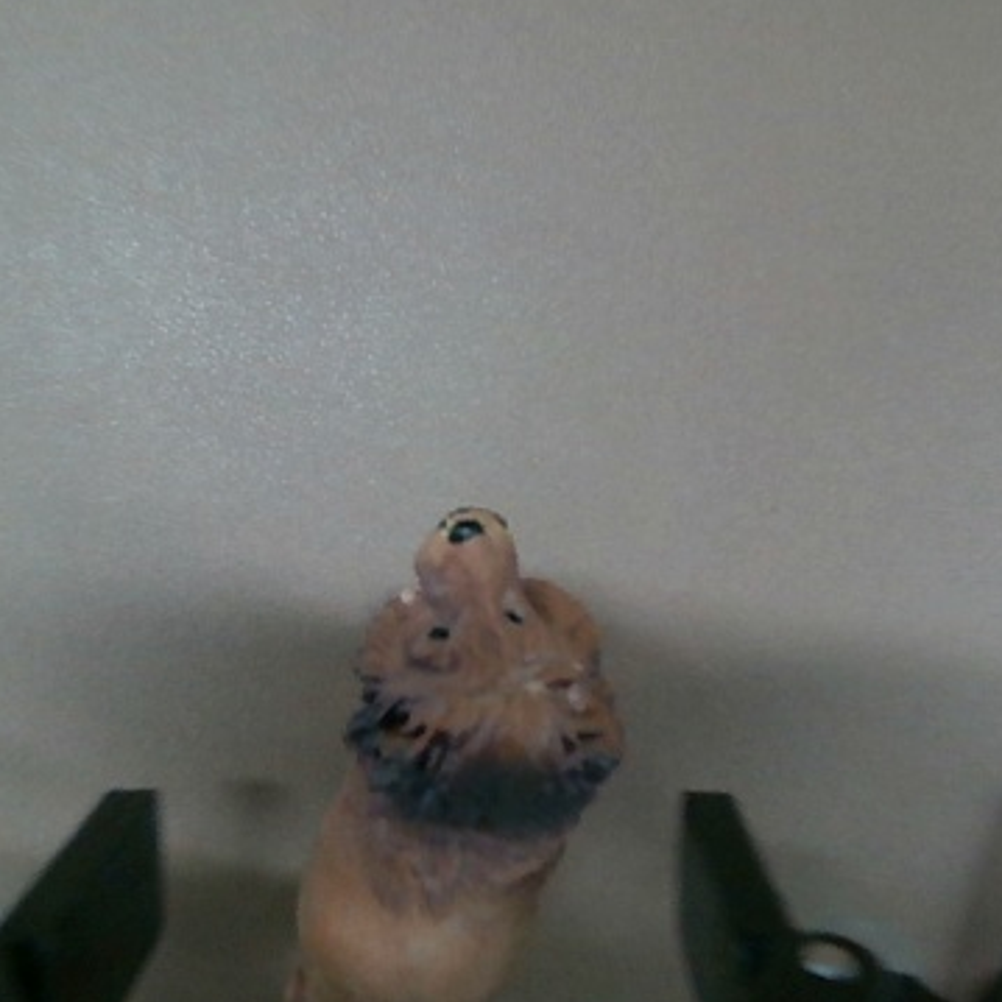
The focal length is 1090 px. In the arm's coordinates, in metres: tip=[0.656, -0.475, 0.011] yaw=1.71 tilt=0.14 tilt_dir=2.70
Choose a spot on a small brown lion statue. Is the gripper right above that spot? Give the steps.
Small brown lion statue: at (459, 821)
Where the gripper would land: (421, 834)
Offset right in the image ≈ 0.004 m
Offset up in the image ≈ 0.014 m
Image right, in the arm's axes = (cos(yaw), sin(yaw)) = (cos(1.71), sin(1.71)) = (-0.139, 0.990)
Image up, in the arm's axes = (-sin(yaw), cos(yaw)) = (-0.990, -0.139)
Move = offset right × image right + offset up × image up = 0.004 × (-0.139, 0.990) + 0.014 × (-0.990, -0.139) = (-0.014, 0.002) m
Target = tip + move = (0.656, -0.475) + (-0.014, 0.002) = (0.642, -0.473) m
Distance to move = √((-0.014)² + 0.002²) = 0.014 m
Lined up (within 0.02 m)? 0.014 < 0.02, so yes
